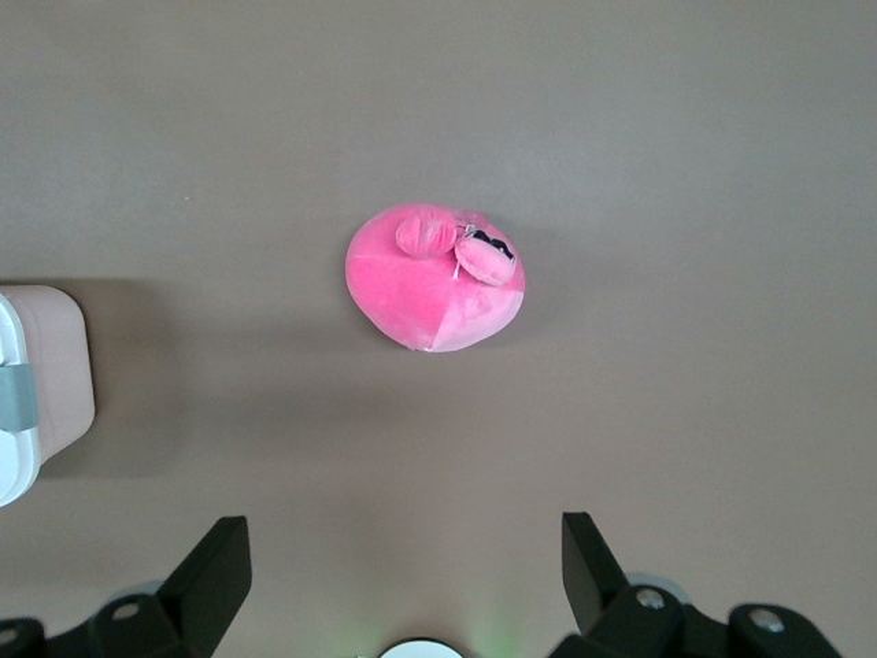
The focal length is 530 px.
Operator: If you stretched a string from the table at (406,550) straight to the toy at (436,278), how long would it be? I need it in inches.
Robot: About 15.7 in.
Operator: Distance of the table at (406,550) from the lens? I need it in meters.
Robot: About 0.694 m.
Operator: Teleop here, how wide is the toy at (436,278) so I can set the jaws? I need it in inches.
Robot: About 7.2 in.
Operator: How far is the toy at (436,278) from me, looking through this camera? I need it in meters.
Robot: About 0.481 m.
